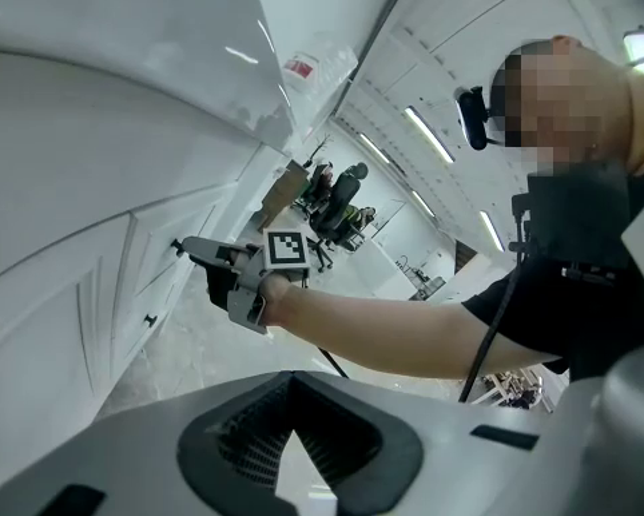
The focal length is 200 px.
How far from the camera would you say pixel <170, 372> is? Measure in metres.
0.539 m.

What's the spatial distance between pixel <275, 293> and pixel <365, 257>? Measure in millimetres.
4192 mm.

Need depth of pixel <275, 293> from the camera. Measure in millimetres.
270 mm.

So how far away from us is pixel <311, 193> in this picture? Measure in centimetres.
392.0 cm.

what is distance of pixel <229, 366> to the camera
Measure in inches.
29.0 in.

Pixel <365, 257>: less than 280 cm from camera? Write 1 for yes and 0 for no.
0

